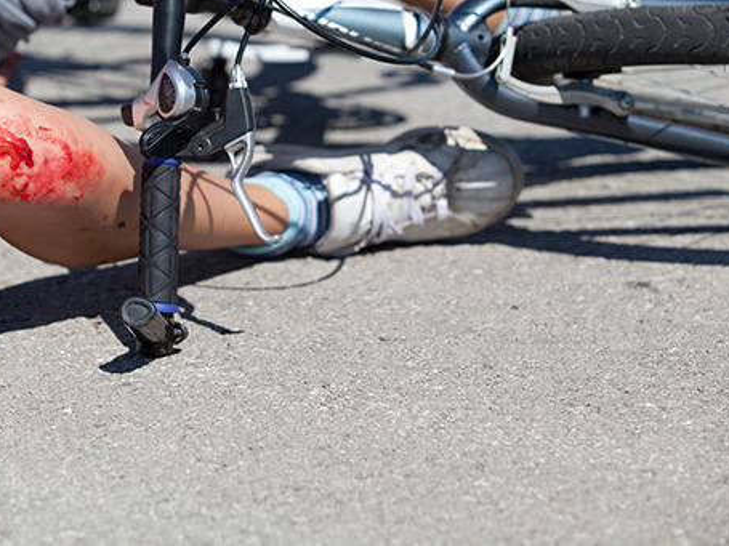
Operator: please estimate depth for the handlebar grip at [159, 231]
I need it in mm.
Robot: I'd estimate 1379 mm.
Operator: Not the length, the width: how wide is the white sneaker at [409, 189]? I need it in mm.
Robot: I'd estimate 100 mm.
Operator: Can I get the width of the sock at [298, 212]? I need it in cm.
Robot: The sock at [298, 212]: about 8.3 cm.
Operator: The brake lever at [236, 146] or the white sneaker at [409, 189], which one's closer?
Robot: Going with the brake lever.
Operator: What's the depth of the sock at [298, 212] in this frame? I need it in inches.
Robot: 62.5 in or so.
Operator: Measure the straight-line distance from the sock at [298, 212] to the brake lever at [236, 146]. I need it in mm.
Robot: Estimated: 235 mm.
